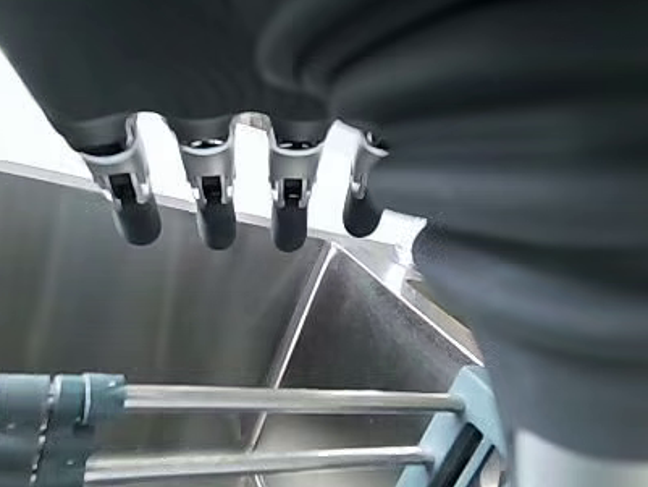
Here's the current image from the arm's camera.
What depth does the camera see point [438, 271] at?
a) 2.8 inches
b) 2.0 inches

a

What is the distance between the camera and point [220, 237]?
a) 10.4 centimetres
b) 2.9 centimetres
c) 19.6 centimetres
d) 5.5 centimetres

c

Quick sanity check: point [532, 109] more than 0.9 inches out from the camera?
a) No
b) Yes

b

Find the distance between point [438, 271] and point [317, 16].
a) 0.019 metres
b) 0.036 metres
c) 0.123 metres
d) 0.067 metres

b

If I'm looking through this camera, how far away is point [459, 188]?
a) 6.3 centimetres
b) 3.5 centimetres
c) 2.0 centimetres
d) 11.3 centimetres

a

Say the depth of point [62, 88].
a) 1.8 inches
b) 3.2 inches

b

